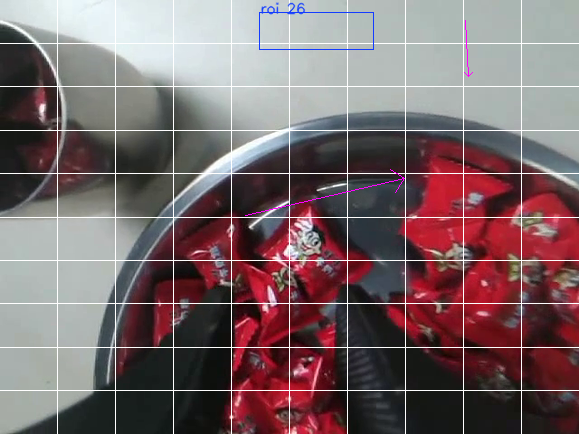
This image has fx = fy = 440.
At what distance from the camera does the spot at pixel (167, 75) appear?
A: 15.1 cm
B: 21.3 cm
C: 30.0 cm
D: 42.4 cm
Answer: B: 21.3 cm
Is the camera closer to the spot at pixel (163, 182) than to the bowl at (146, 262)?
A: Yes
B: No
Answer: B: No
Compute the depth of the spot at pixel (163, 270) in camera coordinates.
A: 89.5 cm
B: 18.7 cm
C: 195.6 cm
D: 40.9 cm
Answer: B: 18.7 cm
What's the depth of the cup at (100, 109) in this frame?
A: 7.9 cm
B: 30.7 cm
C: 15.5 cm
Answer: C: 15.5 cm
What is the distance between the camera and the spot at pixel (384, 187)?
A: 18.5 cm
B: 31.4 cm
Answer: A: 18.5 cm
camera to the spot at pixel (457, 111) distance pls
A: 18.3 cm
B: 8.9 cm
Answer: A: 18.3 cm
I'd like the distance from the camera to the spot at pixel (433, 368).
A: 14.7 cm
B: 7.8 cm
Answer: B: 7.8 cm
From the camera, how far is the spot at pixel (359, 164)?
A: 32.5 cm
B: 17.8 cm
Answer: B: 17.8 cm
